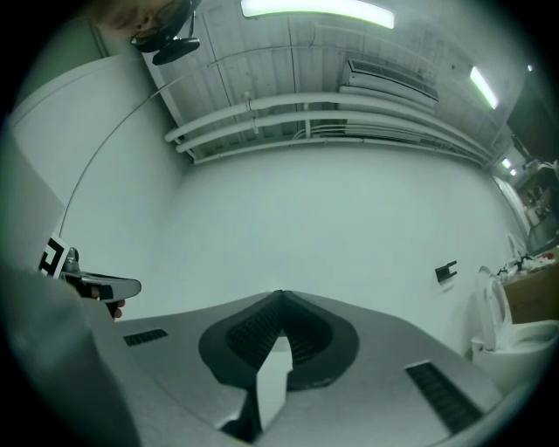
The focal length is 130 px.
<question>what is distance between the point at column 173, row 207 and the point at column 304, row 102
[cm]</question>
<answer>173.3</answer>
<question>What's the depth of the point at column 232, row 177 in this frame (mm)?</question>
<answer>1273</answer>
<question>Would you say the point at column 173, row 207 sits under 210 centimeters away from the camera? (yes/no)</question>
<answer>yes</answer>
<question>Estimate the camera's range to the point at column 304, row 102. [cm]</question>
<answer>100.2</answer>
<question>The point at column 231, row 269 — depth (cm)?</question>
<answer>80.2</answer>
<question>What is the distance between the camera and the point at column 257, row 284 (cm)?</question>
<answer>73.6</answer>
